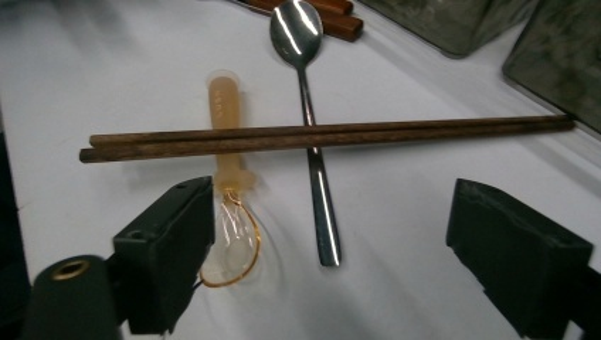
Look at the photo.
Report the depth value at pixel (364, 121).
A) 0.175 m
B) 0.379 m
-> A)
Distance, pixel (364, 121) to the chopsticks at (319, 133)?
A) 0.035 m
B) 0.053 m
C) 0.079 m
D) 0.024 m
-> A)
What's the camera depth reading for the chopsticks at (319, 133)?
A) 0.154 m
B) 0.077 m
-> A)
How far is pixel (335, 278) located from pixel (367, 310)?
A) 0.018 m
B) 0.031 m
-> A)
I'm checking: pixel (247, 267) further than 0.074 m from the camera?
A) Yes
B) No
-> A)
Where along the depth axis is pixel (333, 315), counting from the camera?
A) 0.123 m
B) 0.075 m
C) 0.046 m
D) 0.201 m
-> A)
